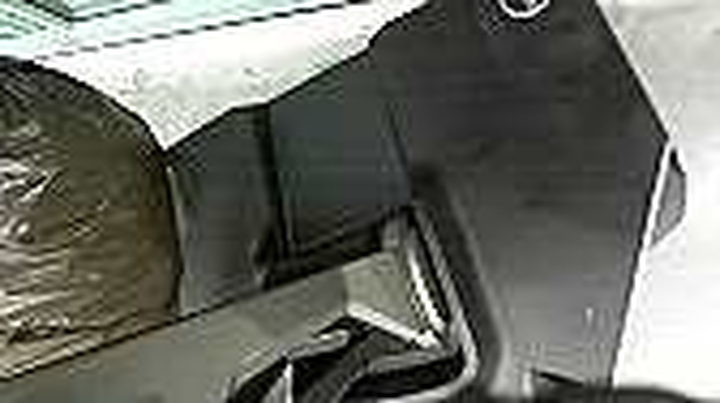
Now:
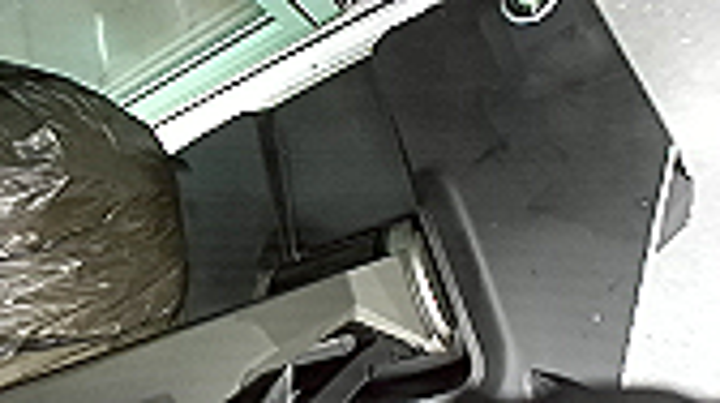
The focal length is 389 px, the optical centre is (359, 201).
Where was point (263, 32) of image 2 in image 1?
out of view
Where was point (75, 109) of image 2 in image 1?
moved
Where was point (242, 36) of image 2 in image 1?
out of view
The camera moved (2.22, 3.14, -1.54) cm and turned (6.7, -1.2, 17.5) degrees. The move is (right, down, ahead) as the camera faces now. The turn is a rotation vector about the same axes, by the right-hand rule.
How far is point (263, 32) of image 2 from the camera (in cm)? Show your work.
Same point in image 1: out of view, so can't triangulate
Estimated depth: about 75.7 cm
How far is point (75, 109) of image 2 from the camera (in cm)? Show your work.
Same point in image 1: it moved, so can't triangulate
Estimated depth: about 32.0 cm
